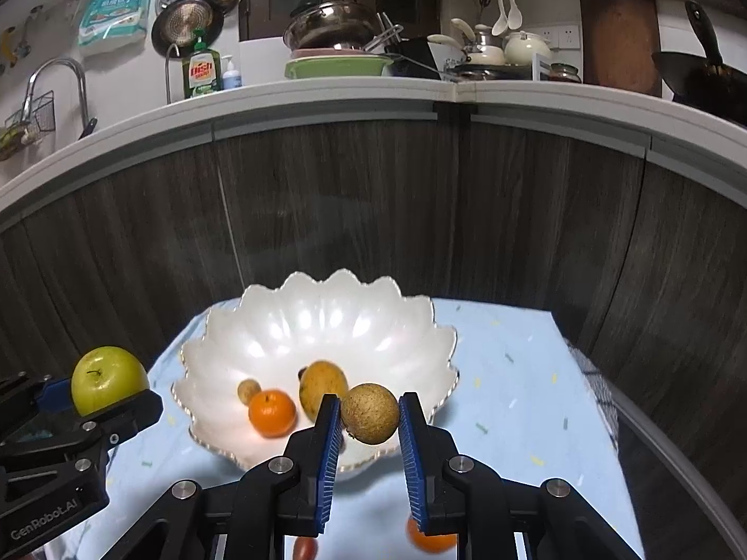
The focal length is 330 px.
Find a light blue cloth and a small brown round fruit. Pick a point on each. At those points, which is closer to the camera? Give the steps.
Light blue cloth: at (511, 392), depth ~ 32.5 cm
Small brown round fruit: at (369, 412), depth ~ 10.8 cm
Comparison: 10.8 < 32.5
Closer: small brown round fruit
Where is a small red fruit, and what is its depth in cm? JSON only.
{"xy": [305, 551], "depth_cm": 19.5}
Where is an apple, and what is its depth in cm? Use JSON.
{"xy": [109, 379], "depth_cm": 11.8}
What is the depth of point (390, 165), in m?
0.536
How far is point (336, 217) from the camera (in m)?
0.553
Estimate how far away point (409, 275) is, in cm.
68.6
